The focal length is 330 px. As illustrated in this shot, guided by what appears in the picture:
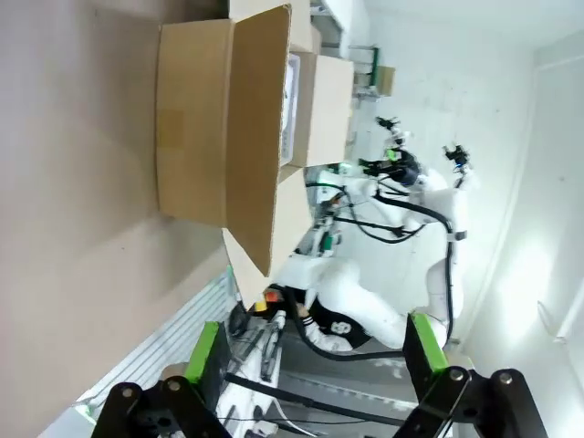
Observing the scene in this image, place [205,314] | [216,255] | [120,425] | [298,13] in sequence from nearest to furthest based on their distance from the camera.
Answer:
[120,425] < [298,13] < [216,255] < [205,314]

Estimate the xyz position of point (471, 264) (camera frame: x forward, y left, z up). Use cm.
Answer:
(284.5, -164.1, -27.0)

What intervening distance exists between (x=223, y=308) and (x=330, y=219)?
1616 mm

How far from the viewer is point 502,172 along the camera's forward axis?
2463 millimetres

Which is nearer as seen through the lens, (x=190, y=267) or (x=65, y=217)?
(x=65, y=217)

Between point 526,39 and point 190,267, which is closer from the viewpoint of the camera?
point 190,267

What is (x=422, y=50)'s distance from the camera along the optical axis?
8.348ft

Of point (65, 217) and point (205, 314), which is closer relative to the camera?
point (65, 217)

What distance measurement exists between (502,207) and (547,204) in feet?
1.996

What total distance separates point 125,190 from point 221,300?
70.6cm

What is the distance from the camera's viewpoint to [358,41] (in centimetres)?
217.6

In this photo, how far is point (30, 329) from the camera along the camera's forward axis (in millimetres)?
238

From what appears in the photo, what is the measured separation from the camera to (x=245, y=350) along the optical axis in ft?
3.770

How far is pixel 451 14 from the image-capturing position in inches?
85.99

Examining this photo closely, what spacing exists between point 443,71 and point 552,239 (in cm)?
169.8

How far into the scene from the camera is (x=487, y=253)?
273.7 cm

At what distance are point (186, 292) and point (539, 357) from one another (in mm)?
2307

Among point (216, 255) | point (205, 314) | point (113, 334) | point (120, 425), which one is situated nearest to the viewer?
point (120, 425)

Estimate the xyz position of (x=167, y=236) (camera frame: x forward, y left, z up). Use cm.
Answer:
(45.5, 19.2, -0.1)

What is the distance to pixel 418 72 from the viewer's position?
261.9cm

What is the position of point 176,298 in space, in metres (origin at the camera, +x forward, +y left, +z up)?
(0.507, 0.200, -0.103)

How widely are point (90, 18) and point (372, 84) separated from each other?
1.937m

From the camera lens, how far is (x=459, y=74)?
95.58 inches
